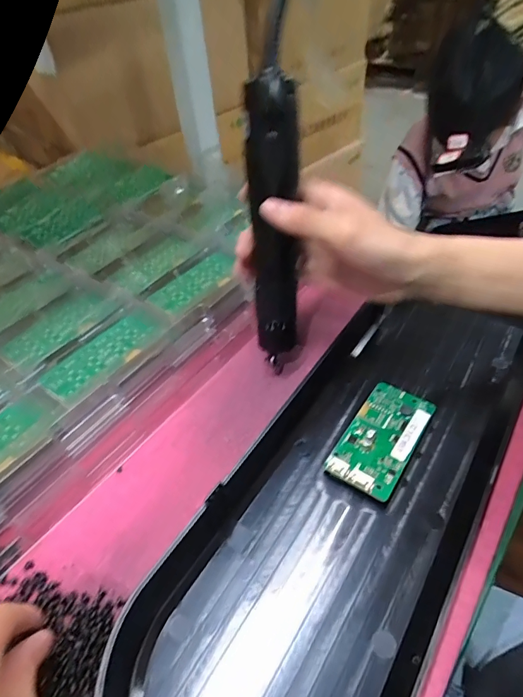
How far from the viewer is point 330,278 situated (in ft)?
1.104

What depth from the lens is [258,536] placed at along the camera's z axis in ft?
0.903

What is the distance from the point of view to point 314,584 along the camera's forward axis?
253 mm

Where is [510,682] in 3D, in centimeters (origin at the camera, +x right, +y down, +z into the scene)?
(20.9, 28.1, 35.4)

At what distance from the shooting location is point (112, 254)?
1.520 ft

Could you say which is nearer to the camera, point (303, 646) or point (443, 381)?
point (303, 646)

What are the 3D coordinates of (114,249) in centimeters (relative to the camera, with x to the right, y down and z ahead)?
(-16.4, -11.1, 46.8)

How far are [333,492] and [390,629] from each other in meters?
0.083

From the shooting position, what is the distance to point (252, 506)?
0.288 m

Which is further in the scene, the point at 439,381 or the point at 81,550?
the point at 439,381

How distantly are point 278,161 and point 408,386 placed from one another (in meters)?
0.256

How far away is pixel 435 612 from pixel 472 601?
24 mm

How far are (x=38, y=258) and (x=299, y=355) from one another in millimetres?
309

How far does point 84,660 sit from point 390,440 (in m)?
0.232

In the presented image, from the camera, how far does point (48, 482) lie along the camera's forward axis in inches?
11.16

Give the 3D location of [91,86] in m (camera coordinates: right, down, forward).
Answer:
(-0.376, -0.578, 0.929)

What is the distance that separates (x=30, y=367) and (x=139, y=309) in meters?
0.101

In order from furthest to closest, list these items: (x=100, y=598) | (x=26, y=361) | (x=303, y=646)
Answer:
(x=26, y=361)
(x=100, y=598)
(x=303, y=646)

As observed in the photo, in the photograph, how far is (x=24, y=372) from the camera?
338 millimetres

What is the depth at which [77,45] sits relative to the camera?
87.2 cm

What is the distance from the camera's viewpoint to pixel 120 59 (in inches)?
34.46

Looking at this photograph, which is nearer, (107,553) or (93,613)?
(93,613)

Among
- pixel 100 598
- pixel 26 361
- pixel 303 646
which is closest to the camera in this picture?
pixel 303 646
